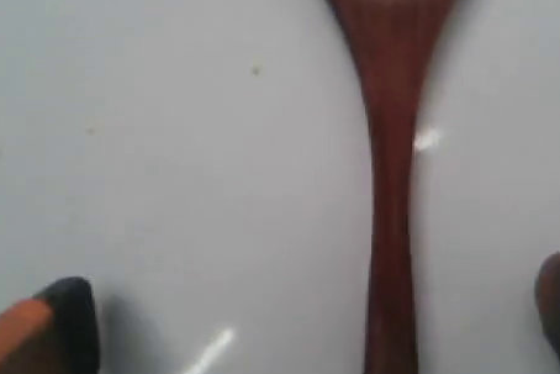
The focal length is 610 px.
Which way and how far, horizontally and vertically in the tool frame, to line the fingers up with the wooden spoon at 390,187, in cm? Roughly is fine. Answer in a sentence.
To center the wooden spoon at 390,187 on the tool axis, the gripper moves 1 cm right and 2 cm up.
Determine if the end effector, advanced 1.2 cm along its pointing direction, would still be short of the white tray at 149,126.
yes
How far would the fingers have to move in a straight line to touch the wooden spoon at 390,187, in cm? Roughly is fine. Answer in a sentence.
From the end effector fingertips to the wooden spoon at 390,187 it is 3 cm.
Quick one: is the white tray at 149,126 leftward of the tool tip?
yes
